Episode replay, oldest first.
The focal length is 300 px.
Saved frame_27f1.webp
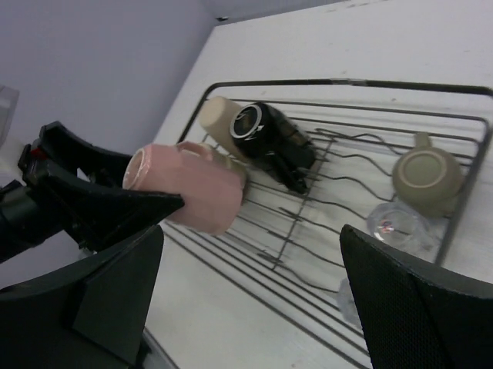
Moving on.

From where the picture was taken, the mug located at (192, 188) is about 29.4 centimeters away.
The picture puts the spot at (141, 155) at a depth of 29.4 centimeters.
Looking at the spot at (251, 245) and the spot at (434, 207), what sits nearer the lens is the spot at (434, 207).
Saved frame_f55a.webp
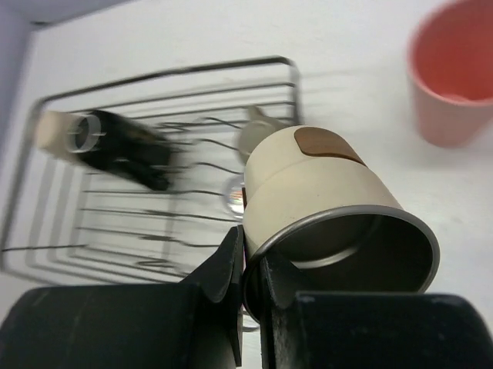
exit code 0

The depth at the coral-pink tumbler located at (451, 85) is 29.6 centimeters.
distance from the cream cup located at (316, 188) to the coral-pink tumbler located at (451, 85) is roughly 27.3 centimeters
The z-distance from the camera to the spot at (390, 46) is 34.7 centimeters.
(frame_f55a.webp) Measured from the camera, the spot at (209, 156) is 42.3 centimeters away.
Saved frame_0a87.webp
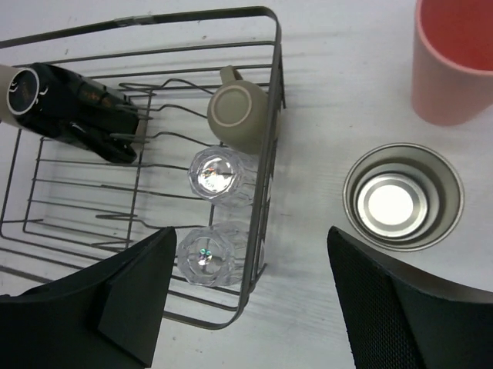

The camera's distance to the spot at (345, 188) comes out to 22.3 centimeters.
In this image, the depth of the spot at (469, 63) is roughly 26.4 centimeters.
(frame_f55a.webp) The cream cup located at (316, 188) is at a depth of 11.2 centimeters.
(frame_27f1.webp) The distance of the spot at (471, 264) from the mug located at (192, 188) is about 28.2 centimeters.
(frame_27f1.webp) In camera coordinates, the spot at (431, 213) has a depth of 29.3 centimeters.
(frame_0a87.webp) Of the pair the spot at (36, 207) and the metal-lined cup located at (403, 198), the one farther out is the spot at (36, 207).
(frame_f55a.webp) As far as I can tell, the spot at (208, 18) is 47.4 centimeters from the camera.
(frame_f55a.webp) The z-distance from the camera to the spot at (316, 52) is 38.6 centimeters.
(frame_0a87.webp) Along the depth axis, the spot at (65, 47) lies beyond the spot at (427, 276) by 38.7 centimeters.
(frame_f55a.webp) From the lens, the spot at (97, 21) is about 60.4 centimeters away.
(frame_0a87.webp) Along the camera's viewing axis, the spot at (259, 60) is 34.6 centimeters out.
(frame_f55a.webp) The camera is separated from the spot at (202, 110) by 44.3 centimeters.
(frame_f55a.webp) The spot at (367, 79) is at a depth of 35.3 centimeters.
